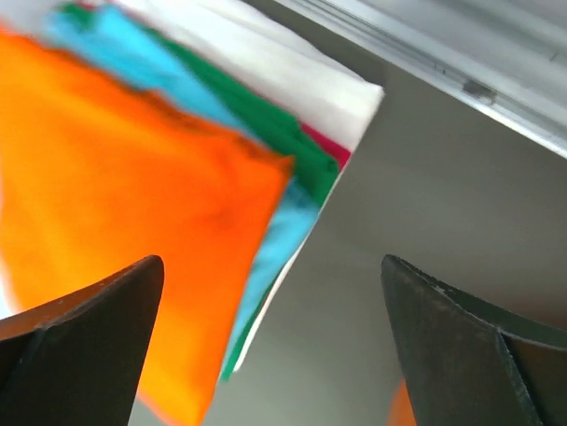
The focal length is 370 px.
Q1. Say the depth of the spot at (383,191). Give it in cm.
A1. 24.0

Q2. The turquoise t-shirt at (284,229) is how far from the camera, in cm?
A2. 20.6

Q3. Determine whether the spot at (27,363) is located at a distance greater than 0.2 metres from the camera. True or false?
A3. false

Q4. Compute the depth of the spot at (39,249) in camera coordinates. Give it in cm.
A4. 24.9

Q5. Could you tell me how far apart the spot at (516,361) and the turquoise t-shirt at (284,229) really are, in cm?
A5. 14.7

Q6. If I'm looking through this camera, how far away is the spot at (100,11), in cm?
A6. 21.5

